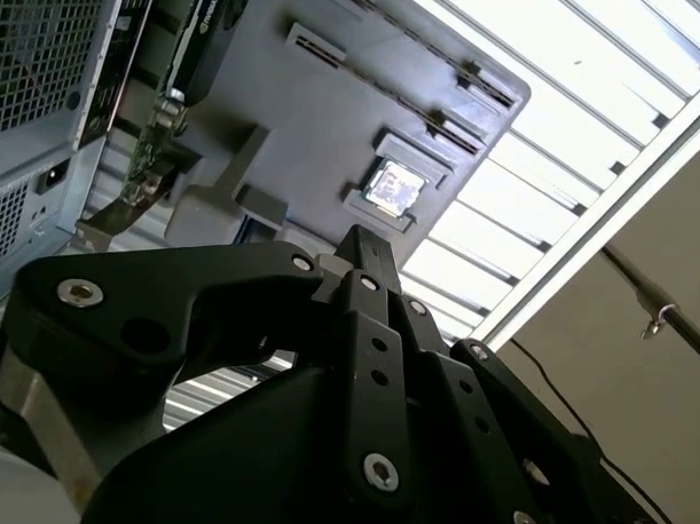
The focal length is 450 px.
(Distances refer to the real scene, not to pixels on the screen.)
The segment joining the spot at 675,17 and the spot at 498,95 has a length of 126 millimetres.
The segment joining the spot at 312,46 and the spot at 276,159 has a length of 85 millimetres.
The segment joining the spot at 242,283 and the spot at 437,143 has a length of 258 millimetres.
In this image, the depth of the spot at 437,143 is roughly 321 millimetres.
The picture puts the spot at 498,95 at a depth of 283 millimetres.
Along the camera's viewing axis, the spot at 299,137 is 322 millimetres out.
